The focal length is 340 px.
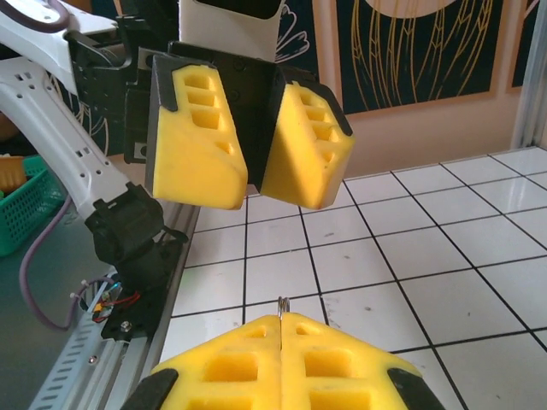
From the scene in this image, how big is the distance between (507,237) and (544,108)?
0.405 meters

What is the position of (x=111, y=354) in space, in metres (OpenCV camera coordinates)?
(-0.196, 0.176, 0.405)

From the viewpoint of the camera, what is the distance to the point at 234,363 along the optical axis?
72 mm

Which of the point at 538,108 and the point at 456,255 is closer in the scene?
the point at 456,255

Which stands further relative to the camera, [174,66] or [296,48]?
[296,48]

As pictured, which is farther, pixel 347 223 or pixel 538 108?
pixel 538 108

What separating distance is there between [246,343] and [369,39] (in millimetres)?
696

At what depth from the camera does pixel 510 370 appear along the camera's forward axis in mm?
312

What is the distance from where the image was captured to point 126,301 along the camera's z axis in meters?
0.459

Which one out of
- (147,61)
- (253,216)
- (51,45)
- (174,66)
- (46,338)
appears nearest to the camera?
(174,66)

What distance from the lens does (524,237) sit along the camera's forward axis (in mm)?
460

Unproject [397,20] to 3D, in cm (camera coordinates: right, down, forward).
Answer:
(23.2, -35.4, 62.8)

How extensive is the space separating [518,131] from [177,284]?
0.773m

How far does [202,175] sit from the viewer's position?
111 mm

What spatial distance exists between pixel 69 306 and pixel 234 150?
50.8cm

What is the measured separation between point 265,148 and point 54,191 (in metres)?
0.808

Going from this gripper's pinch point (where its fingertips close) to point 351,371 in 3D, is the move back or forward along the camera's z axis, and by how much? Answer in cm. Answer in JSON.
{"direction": "back", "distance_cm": 2.4}

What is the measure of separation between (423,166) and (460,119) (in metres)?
0.142

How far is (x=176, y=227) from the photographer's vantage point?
59.9cm

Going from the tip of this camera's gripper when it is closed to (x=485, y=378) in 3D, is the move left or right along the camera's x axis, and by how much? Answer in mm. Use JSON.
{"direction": "right", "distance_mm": 195}

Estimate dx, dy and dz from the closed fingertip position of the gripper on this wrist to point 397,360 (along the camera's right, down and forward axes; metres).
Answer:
(0.022, -0.005, -0.027)

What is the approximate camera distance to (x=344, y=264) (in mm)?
477

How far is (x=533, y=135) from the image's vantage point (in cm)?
72.3

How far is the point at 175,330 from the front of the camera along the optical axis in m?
0.423

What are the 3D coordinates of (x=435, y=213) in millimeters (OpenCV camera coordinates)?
(263, 7, 545)

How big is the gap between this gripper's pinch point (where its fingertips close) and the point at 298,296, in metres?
0.356

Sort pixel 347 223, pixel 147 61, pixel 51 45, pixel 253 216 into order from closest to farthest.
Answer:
pixel 147 61 → pixel 51 45 → pixel 347 223 → pixel 253 216
